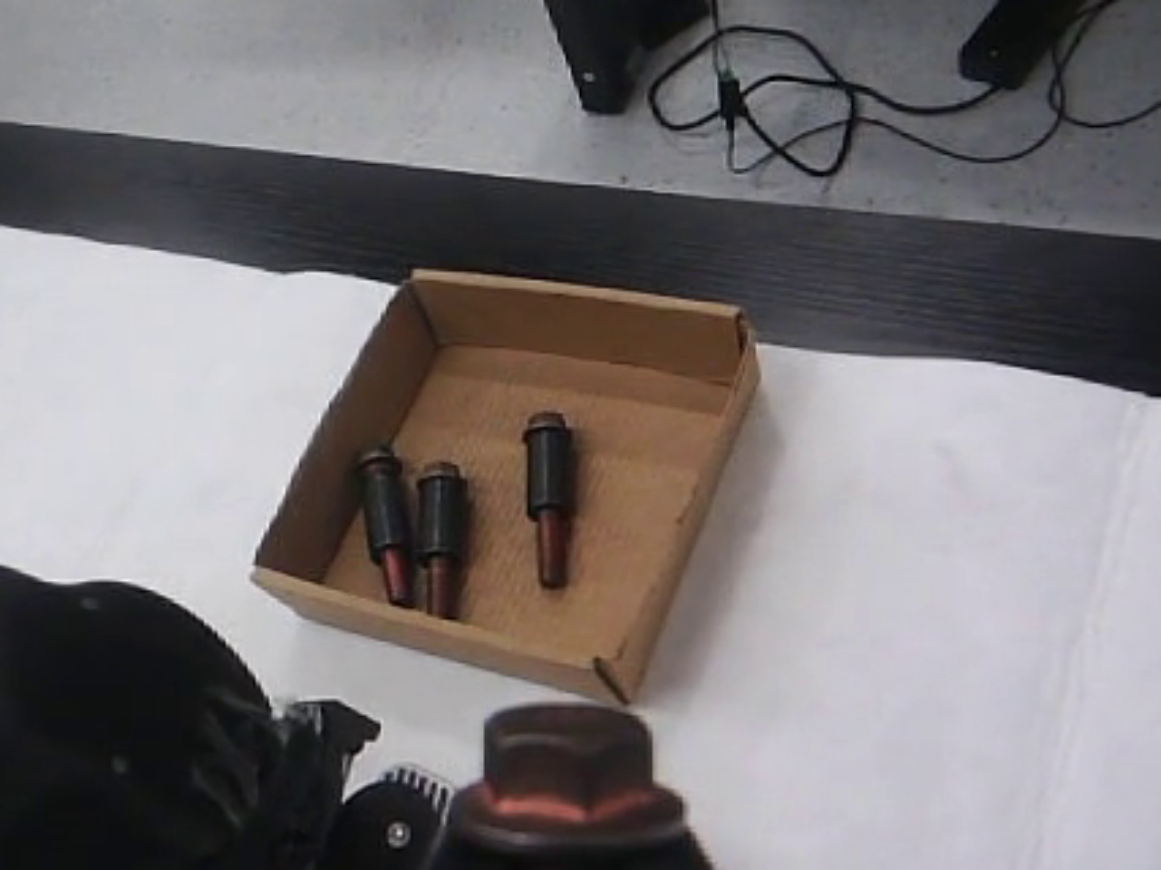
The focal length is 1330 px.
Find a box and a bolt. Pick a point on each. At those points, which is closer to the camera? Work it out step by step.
Box: pixel (634, 409), depth ~ 54.9 cm
Bolt: pixel (566, 781), depth ~ 10.9 cm
Depths: 10.9 < 54.9
Answer: bolt
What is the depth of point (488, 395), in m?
0.575
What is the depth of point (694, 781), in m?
0.463
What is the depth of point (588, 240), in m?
0.610
